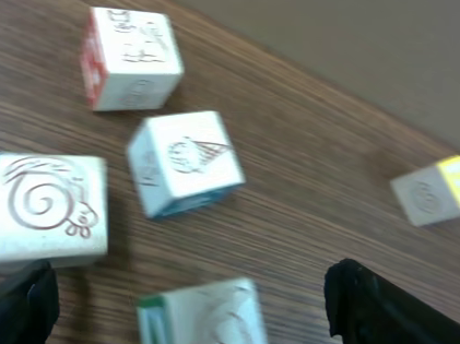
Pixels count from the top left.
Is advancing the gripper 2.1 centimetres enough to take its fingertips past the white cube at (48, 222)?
yes

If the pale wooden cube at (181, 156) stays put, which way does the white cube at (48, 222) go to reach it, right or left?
right

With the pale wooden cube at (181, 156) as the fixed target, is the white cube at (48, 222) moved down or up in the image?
up

